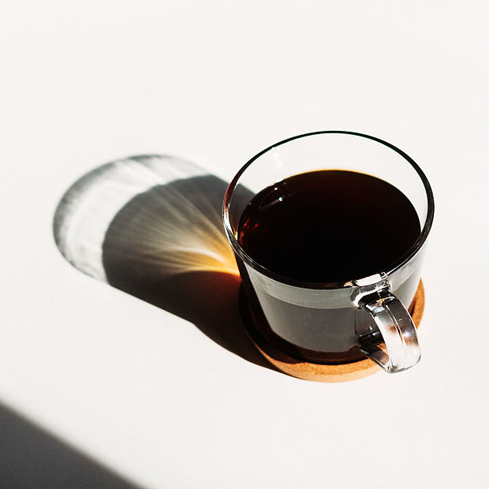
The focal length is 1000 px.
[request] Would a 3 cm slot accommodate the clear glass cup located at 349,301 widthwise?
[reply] nope
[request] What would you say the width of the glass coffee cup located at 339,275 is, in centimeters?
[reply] 9.4
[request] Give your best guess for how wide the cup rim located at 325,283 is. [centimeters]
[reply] 9.1
